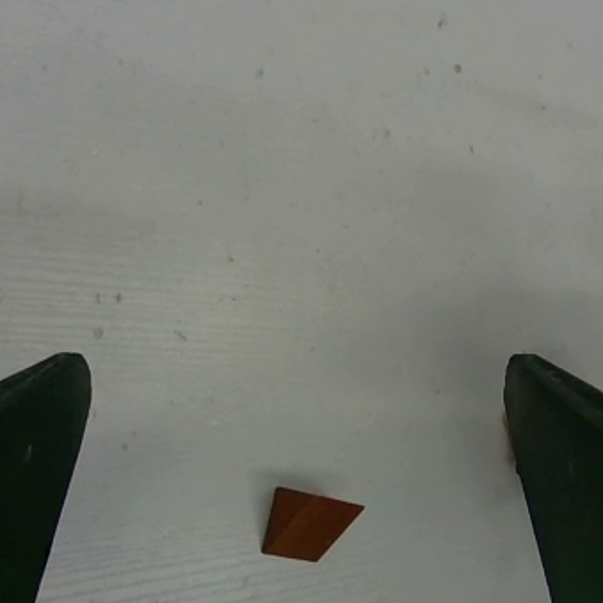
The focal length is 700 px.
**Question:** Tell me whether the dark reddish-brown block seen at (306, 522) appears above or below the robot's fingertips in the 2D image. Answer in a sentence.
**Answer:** The dark reddish-brown block seen at (306, 522) appears below the robot's fingertips in the 2D image.

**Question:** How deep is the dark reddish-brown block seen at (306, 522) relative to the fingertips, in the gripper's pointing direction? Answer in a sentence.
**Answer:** In the pointing direction, the distance still to close between the jaws and the dark reddish-brown block seen at (306, 522) is 4.0 centimeters.

